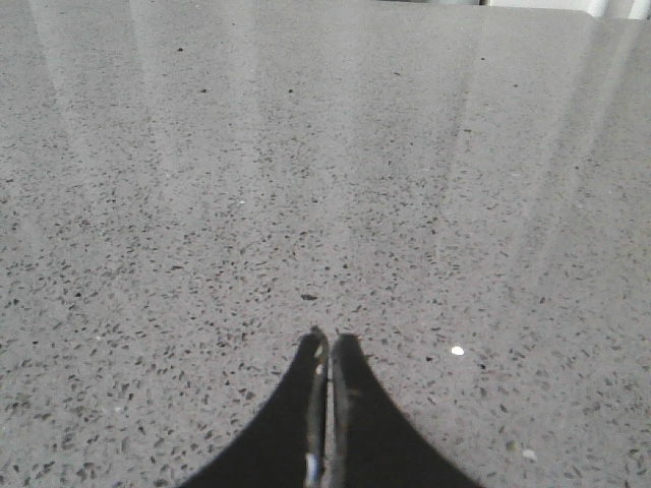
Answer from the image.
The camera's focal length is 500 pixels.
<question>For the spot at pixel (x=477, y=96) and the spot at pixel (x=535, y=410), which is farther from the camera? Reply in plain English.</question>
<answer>The spot at pixel (x=477, y=96) is further away.</answer>
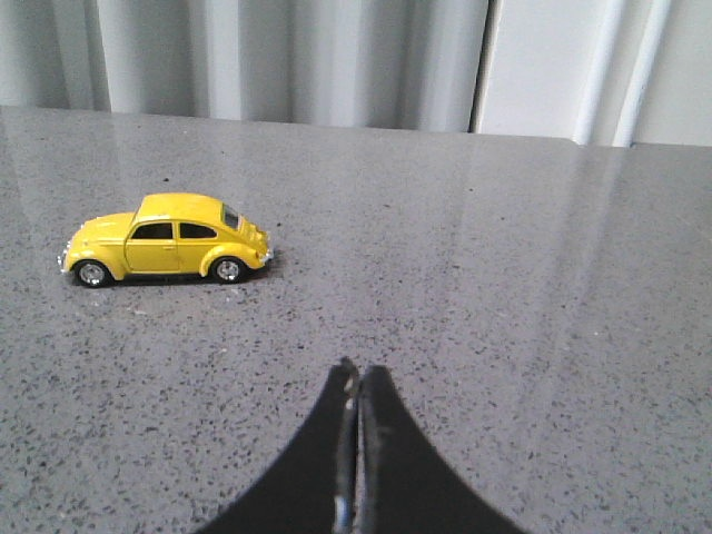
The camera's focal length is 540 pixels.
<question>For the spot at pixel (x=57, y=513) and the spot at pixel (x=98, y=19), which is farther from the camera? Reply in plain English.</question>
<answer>The spot at pixel (x=98, y=19) is further away.</answer>
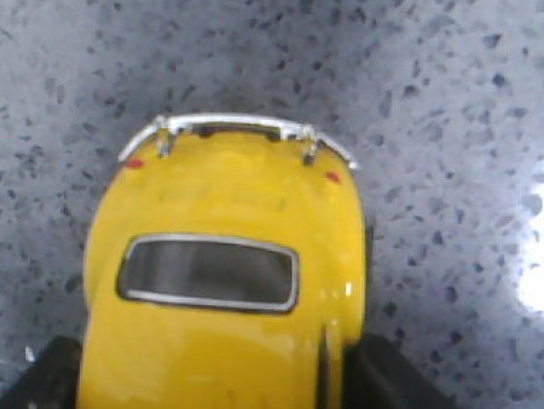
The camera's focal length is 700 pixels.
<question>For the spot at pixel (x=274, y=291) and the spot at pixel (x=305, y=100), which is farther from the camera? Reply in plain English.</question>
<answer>The spot at pixel (x=305, y=100) is further away.</answer>
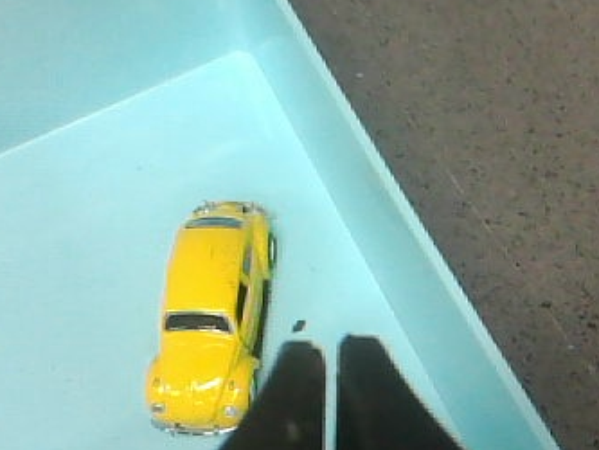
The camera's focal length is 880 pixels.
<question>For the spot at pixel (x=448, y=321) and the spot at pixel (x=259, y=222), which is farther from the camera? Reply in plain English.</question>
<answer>The spot at pixel (x=259, y=222) is further away.</answer>
